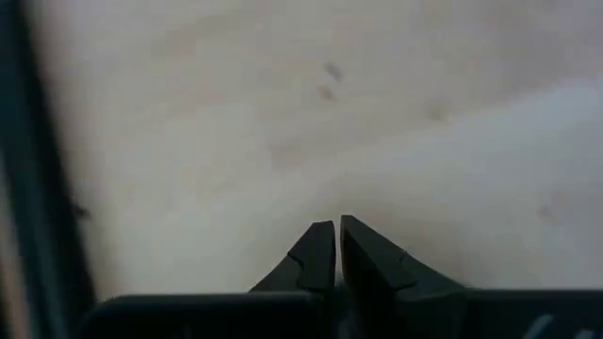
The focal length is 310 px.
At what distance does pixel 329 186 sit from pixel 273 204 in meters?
0.030

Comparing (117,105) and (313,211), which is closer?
(313,211)

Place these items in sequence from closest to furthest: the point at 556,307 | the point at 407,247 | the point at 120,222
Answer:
the point at 556,307 < the point at 407,247 < the point at 120,222

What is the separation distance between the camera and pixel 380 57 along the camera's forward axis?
15.4 centimetres

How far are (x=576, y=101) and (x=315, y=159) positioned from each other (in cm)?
12.4

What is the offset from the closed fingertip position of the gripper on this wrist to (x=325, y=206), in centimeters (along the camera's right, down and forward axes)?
(0.0, -0.2, 4.2)

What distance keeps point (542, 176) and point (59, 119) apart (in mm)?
257

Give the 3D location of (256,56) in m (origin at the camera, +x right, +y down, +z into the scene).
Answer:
(-0.025, -0.063, 0.163)

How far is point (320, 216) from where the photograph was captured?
0.151m

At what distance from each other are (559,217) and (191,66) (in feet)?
0.644

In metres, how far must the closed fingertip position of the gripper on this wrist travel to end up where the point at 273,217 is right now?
0.052

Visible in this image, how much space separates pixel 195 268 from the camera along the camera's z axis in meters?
0.158

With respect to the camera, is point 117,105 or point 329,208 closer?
point 329,208

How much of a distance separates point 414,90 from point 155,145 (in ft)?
0.456

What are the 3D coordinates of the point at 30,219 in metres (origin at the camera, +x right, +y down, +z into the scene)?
(-0.141, 0.024, 0.155)

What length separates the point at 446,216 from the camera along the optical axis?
0.467 ft

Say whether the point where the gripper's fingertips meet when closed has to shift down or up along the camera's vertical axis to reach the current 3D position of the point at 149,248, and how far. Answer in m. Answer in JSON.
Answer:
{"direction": "down", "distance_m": 0.021}

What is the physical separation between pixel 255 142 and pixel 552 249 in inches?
5.78

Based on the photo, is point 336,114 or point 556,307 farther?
point 336,114

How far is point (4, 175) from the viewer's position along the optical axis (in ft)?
0.526

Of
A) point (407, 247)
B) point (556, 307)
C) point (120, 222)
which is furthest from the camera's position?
point (120, 222)

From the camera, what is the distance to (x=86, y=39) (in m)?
0.179

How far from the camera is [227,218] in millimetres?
158

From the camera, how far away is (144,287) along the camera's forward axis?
161 mm

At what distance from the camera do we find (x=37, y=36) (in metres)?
0.183

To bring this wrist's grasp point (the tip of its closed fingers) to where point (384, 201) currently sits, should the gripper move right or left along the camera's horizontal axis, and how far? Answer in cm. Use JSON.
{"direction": "right", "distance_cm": 2.9}

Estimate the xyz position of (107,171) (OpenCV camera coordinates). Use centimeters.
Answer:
(-11.0, 0.0, 17.0)
